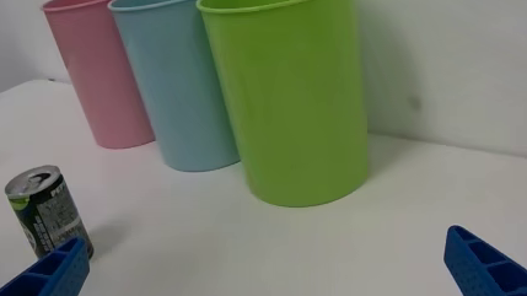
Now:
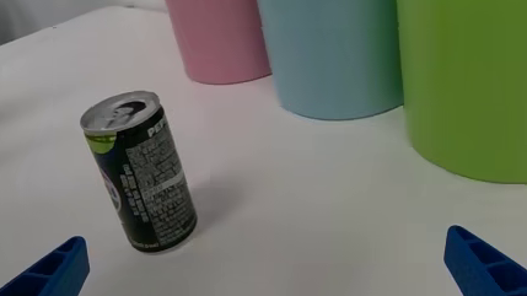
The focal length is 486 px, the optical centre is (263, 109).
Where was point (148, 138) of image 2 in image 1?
[51, 197]
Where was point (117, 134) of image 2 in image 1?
[30, 196]
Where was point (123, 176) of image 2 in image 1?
[35, 224]
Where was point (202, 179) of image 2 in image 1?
[101, 222]
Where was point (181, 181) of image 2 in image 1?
[78, 224]
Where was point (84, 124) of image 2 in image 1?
[7, 191]
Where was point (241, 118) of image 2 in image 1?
[133, 175]
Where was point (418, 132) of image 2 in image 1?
[247, 178]
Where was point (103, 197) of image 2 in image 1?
[25, 242]
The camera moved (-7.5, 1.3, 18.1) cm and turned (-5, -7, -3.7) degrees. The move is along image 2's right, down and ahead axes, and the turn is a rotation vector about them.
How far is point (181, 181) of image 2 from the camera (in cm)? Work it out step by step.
Same point in image 1: (78, 224)
Lens distortion: small
Corrected for the turn = (78, 224) rotated by (5, 7, 3.7) degrees = (140, 167)
Shift in x = 140 - 181 = -41 px
Pixels from centre = 140 - 263 = -123 px
Depth = (focal length × move right - pixels from centre × move ahead) / shift = (486 × (-7.5) - (-123) × 18.1) / (-41) = (-3645 - (-2226.3)) / (-41) = -1418.7 / (-41) = 34.6 cm
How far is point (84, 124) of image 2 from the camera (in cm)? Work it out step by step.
Same point in image 1: (7, 191)
Lens distortion: small
Corrected for the turn = (7, 191) rotated by (5, 7, 3.7) degrees = (77, 131)
Shift in x = 77 - 84 = -7 px, too small to triangulate
Estimated depth ≈ 30.7 cm
